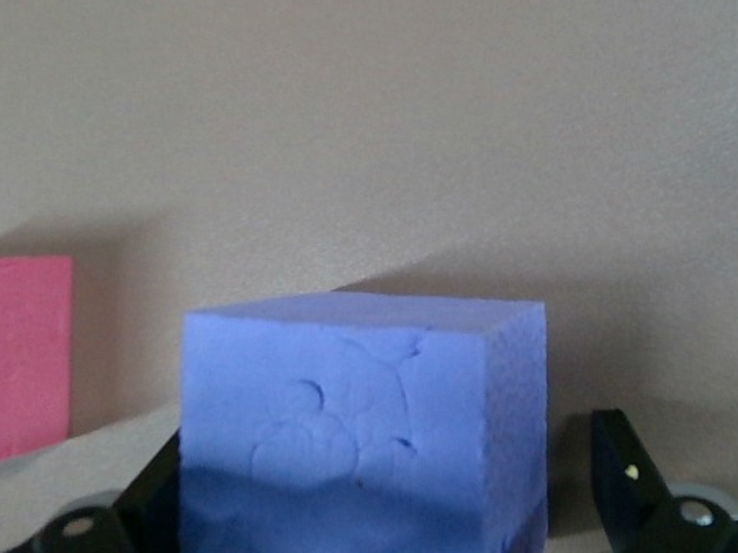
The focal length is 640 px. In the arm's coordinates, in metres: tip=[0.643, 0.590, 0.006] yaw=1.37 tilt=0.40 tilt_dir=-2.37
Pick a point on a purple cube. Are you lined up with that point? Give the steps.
Purple cube: at (367, 432)
Where the gripper would land: (408, 421)
Gap right in the image ≈ 0.015 m, after correcting for the viewing angle (in raw pixels, the point is left of the landing spot)
Gap up in the image ≈ 0.012 m
Image right, in the arm's axes = (cos(yaw), sin(yaw)) = (cos(1.37), sin(1.37)) = (0.199, 0.980)
Image up, in the arm's axes = (-sin(yaw), cos(yaw)) = (-0.980, 0.199)
Move = gap right × image right + gap up × image up = 0.015 × (0.199, 0.980) + 0.012 × (-0.980, 0.199) = (-0.009, 0.017) m
Target = tip + move = (0.643, 0.590) + (-0.009, 0.017) = (0.634, 0.607) m
Distance to move = √((-0.009)² + 0.017²) = 0.019 m
Lined up (within 0.02 m)? 0.019 < 0.02, so yes
